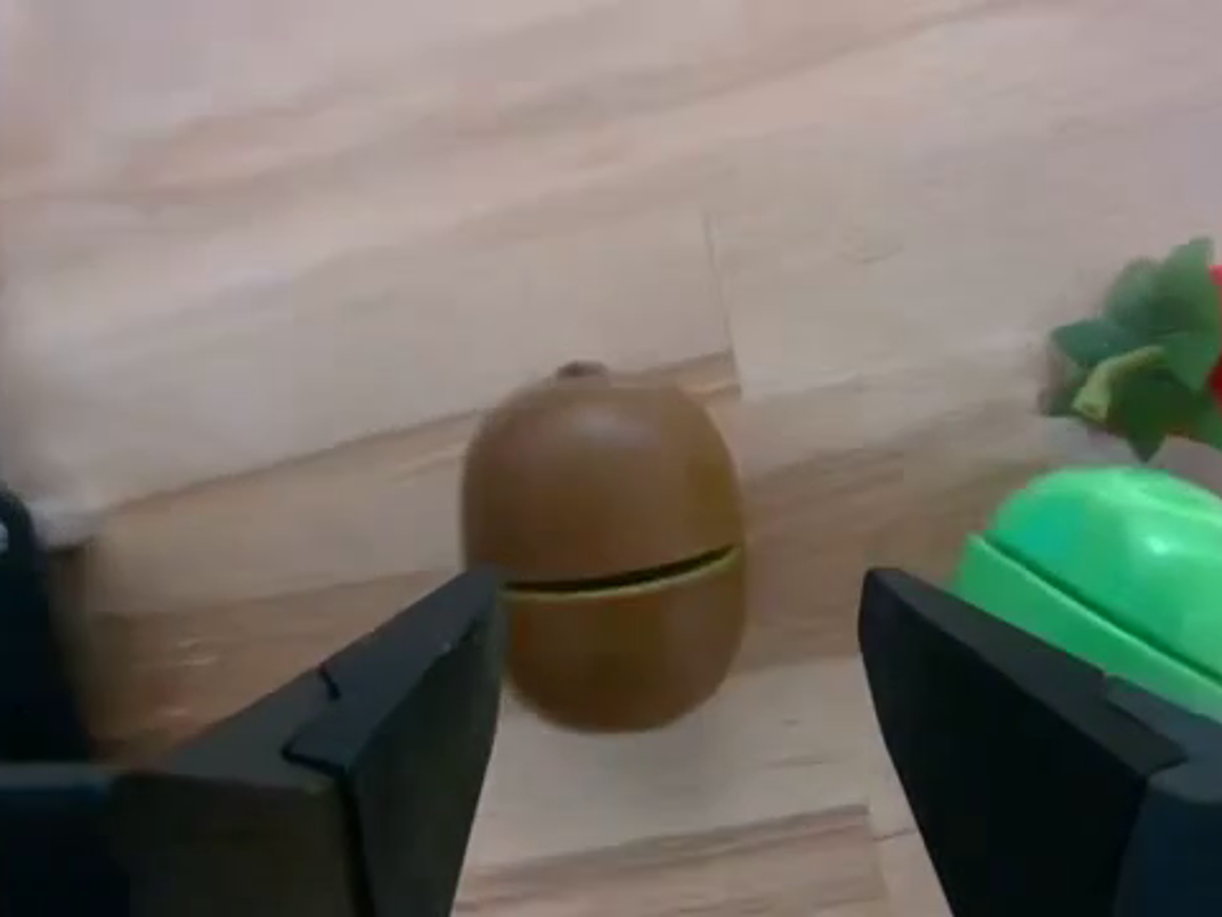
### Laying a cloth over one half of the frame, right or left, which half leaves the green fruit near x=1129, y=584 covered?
right

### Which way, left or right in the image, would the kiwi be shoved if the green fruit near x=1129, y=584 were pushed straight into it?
left

